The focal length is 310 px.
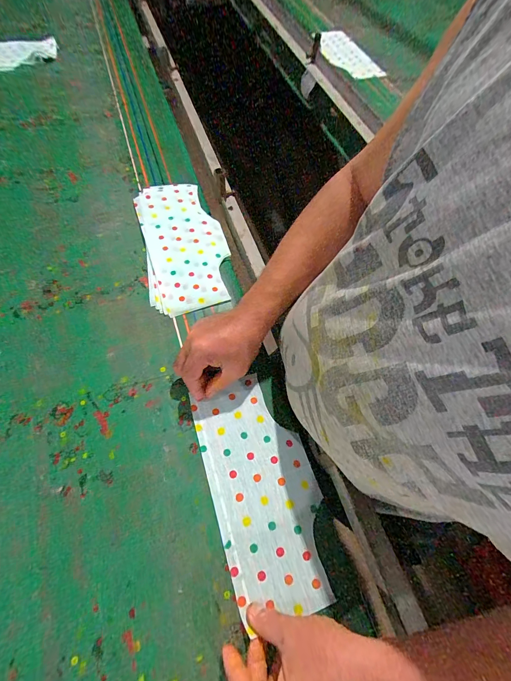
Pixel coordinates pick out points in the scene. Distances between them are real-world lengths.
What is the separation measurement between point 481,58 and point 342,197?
0.639 feet

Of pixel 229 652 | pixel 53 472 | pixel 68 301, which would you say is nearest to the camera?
pixel 229 652

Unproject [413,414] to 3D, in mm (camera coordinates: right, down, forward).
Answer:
(121, 57, 240)

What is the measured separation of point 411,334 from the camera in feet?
0.780

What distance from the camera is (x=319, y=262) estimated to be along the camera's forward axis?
42.0 cm

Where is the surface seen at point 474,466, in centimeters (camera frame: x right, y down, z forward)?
(14.7, 8.5, 21.0)

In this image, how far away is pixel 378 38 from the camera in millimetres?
897

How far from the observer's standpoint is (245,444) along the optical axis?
1.382ft

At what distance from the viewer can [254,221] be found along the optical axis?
809 mm

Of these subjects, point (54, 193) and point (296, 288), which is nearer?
point (296, 288)

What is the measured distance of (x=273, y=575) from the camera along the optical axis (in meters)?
0.358

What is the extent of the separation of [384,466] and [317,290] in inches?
7.67

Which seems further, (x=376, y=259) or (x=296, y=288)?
(x=296, y=288)

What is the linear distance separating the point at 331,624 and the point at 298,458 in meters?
0.168

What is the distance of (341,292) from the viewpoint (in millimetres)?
312

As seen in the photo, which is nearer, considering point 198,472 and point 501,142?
point 501,142

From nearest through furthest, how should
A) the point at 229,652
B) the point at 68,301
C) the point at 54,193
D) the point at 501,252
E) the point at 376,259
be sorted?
the point at 501,252 < the point at 376,259 < the point at 229,652 < the point at 68,301 < the point at 54,193

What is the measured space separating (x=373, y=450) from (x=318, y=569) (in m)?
0.184

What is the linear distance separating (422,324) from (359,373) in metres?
0.072

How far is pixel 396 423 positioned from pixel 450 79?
262mm

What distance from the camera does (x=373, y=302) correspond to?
0.884ft

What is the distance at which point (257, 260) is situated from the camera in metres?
0.652

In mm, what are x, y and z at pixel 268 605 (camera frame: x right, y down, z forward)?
(14, 292, 343)
